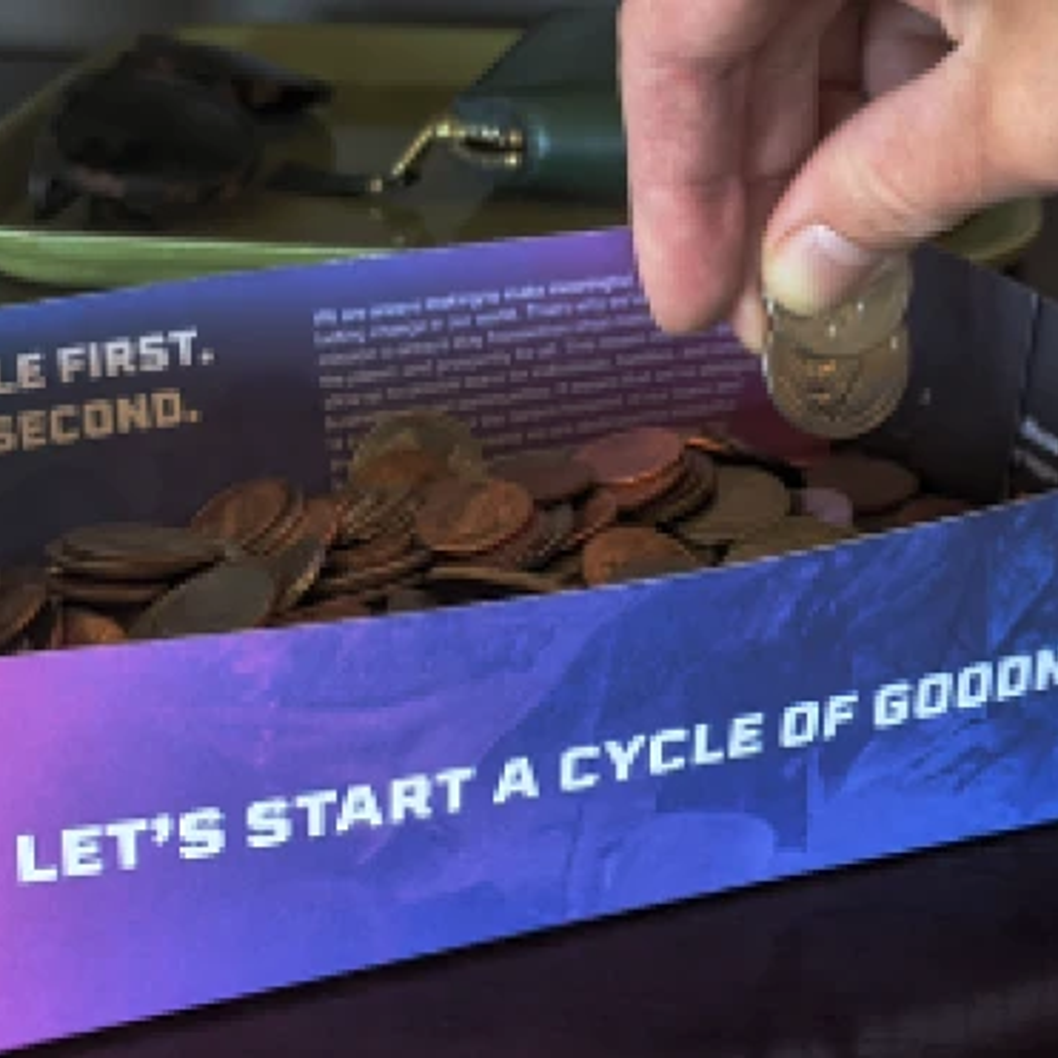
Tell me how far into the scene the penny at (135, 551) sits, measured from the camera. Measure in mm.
433

